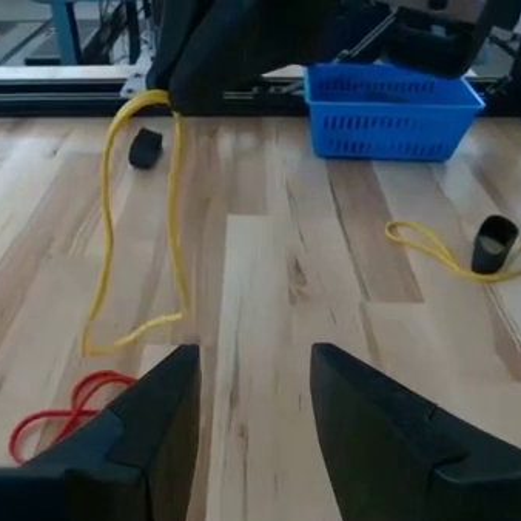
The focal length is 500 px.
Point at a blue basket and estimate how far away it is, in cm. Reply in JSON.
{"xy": [389, 113], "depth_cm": 43.3}
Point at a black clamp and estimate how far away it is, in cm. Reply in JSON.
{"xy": [495, 239], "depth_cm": 36.0}
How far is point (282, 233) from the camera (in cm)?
38.5
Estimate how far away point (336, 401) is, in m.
0.089
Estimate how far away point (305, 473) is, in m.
0.234
